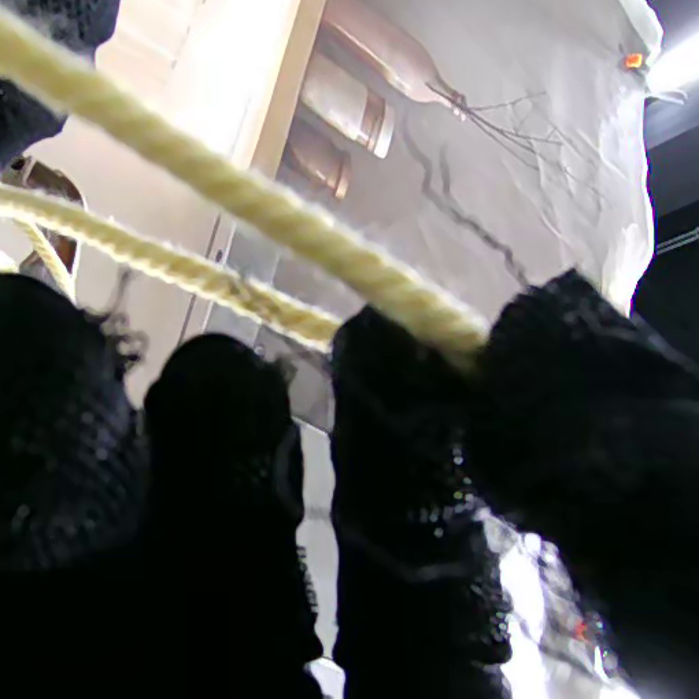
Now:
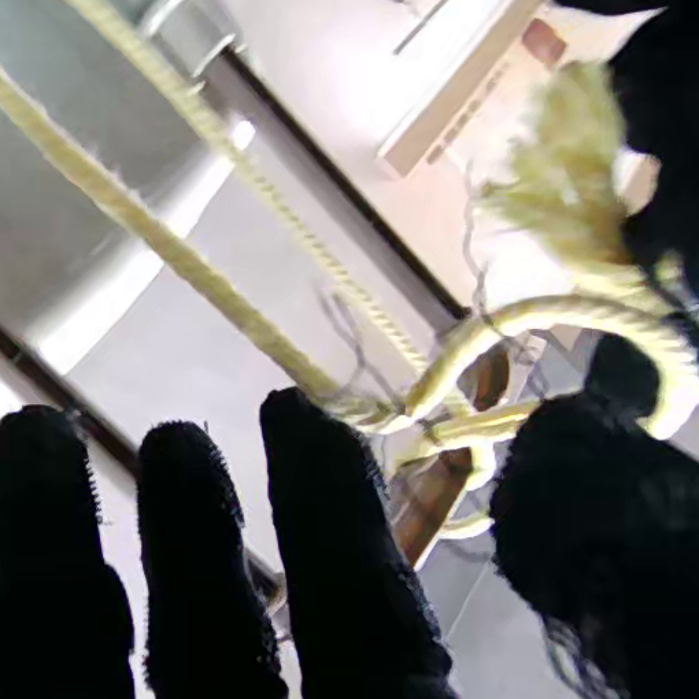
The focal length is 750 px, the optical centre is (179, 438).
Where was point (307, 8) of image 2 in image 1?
out of view
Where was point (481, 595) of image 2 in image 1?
hidden
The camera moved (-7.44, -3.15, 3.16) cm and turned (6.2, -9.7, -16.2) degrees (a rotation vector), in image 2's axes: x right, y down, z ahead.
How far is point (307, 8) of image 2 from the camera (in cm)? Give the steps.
In image 1: out of view, so can't triangulate
Estimated depth ≈ 55.4 cm
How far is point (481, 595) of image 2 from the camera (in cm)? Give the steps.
In image 1: hidden, so can't triangulate
Estimated depth ≈ 55.8 cm
